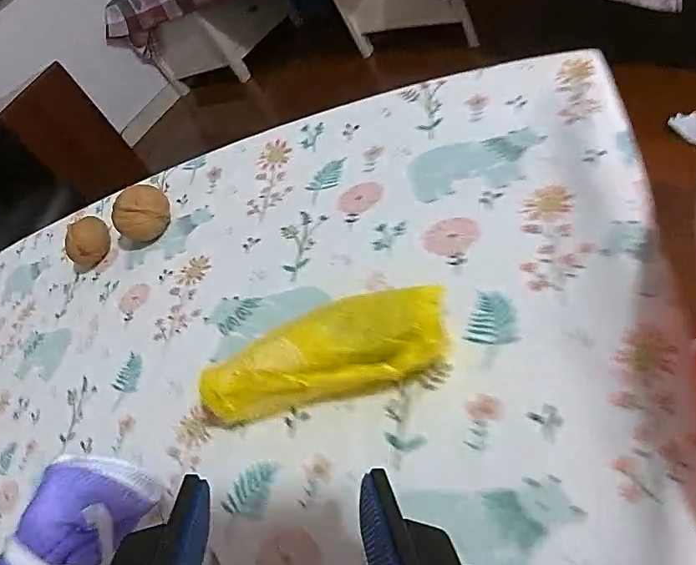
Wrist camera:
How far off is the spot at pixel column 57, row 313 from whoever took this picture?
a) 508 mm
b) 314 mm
b
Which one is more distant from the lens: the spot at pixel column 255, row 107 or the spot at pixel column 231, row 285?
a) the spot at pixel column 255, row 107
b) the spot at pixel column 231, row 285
a
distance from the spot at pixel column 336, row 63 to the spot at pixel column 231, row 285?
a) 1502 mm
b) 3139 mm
a
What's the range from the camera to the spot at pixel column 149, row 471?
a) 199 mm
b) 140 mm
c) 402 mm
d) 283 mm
a
